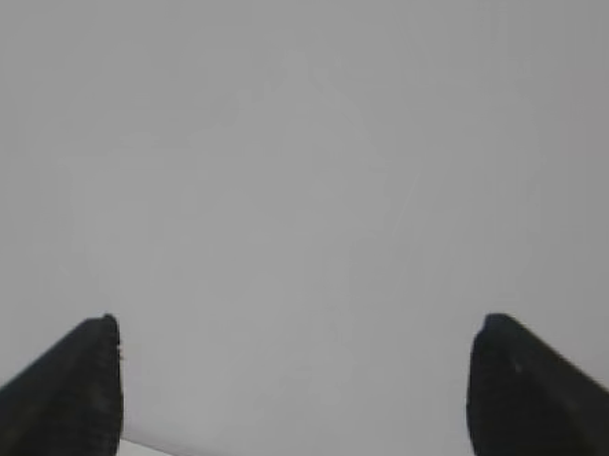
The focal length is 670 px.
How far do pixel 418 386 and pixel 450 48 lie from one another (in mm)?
301

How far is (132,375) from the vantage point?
0.676 metres

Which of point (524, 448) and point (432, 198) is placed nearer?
point (524, 448)

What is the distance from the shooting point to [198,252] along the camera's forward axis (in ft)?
1.922

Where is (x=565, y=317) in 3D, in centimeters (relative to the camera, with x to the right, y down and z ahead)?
(20.7, 7.1, 54.4)

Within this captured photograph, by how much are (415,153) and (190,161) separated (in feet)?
0.592

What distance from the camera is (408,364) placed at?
0.599m

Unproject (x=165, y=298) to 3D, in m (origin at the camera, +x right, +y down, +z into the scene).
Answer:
(-0.127, 0.064, 0.619)

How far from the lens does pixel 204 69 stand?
1.663 ft

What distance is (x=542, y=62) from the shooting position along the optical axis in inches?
18.15

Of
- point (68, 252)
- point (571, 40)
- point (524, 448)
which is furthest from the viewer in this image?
point (68, 252)

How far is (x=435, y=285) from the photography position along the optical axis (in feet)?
1.817

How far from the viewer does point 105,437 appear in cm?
10.8

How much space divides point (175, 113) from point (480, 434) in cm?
44.9

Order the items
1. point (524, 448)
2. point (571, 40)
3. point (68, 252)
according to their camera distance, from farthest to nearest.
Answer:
1. point (68, 252)
2. point (571, 40)
3. point (524, 448)

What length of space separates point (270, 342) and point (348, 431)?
0.395 feet

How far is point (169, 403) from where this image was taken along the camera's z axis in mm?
684

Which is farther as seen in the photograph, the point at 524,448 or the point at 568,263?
the point at 568,263

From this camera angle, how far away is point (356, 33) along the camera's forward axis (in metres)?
0.475

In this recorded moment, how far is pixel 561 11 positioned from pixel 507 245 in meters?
0.176

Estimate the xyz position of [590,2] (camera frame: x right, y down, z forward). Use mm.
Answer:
(187, -148, 441)

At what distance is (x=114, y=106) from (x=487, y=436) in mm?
477

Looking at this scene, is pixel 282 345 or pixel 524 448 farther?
pixel 282 345
